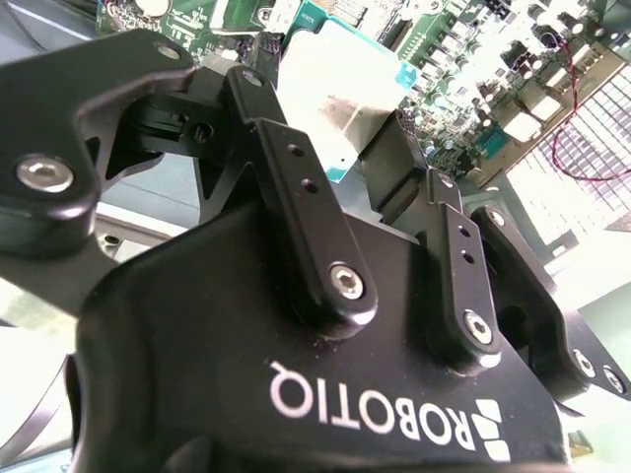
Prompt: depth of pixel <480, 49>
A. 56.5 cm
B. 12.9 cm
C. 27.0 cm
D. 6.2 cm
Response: C

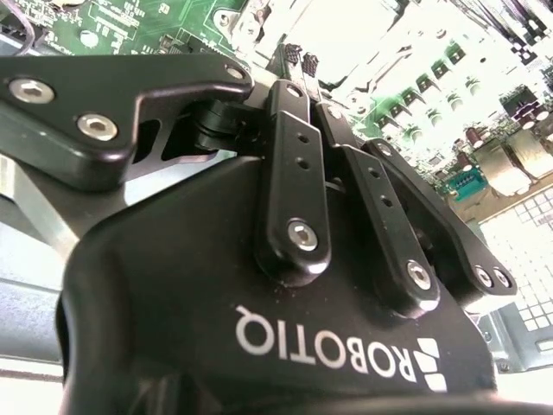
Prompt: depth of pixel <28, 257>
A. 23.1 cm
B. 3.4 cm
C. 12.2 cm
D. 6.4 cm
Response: C

